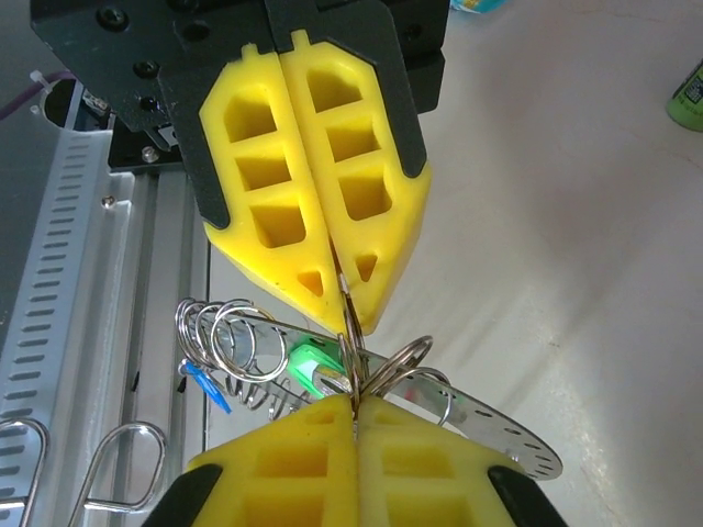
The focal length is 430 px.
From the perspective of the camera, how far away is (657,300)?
30.3 cm

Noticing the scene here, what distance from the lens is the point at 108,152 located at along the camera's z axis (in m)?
0.363

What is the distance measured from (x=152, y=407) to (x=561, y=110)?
1.364 feet

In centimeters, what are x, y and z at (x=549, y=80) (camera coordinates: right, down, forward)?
(19.6, -17.8, 41.8)

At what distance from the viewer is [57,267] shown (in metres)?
0.308

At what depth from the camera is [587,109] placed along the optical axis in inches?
15.72

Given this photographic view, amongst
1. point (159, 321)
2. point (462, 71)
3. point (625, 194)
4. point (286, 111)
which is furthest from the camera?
point (462, 71)

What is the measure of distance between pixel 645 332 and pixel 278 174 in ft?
0.983

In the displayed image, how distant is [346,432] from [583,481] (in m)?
0.240

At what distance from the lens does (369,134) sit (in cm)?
9.6

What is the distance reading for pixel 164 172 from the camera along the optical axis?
354mm

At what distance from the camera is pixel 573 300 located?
302 mm

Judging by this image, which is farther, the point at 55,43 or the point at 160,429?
the point at 160,429

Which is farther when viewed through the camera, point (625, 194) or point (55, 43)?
point (625, 194)

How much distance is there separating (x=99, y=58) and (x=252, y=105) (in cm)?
4.1

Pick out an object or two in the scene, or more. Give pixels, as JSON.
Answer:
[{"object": "green tag", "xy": [310, 366]}, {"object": "blue tag", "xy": [205, 382]}]

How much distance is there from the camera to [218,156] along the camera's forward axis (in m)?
0.093

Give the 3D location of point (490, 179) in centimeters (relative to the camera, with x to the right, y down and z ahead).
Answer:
(11.6, -6.9, 35.6)
